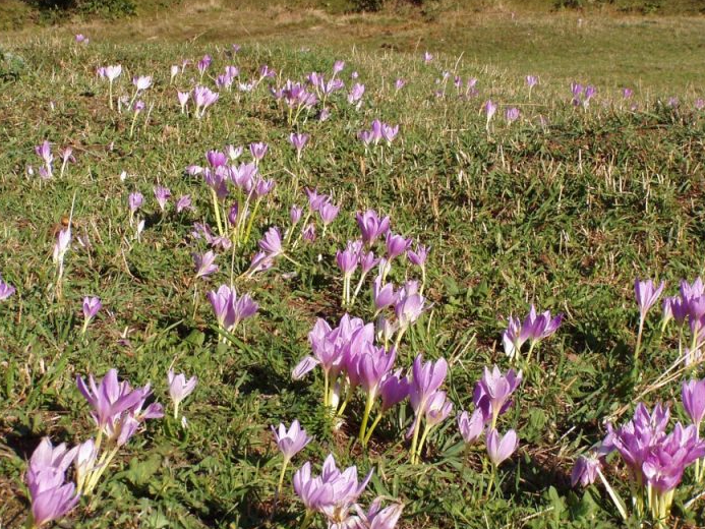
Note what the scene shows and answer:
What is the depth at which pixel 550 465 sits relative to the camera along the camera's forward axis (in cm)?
187

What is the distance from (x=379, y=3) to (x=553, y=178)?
27.1 metres

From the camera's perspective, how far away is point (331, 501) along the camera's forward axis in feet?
4.38

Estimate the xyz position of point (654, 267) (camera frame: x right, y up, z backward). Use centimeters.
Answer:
(135, -1, -295)

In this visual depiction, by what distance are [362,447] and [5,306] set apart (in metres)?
1.39

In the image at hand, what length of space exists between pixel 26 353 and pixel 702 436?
2.05 meters

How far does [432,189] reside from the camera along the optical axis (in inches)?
144

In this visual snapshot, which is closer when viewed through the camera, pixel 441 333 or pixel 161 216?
pixel 441 333

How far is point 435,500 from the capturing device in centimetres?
172

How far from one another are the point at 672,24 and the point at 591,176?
60.2ft

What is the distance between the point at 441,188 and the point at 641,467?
231 cm

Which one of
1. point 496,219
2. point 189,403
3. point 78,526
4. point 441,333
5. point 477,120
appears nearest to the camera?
point 78,526

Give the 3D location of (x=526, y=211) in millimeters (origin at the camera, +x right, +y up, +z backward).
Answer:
(887, 272, -3392)

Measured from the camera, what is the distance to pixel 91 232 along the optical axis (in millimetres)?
3112

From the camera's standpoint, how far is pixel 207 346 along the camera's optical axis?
2293mm

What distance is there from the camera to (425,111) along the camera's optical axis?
590 centimetres

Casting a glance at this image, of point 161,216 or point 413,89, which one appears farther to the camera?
point 413,89

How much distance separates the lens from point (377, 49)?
16.6 meters

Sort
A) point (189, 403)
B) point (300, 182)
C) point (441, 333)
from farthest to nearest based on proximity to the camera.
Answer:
point (300, 182)
point (441, 333)
point (189, 403)

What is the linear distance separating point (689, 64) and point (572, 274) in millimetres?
13434

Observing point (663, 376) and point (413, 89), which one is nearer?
point (663, 376)

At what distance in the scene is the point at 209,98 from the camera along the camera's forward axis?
4887 millimetres

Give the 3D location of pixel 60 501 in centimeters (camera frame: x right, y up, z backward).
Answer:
(-50, -41, -117)
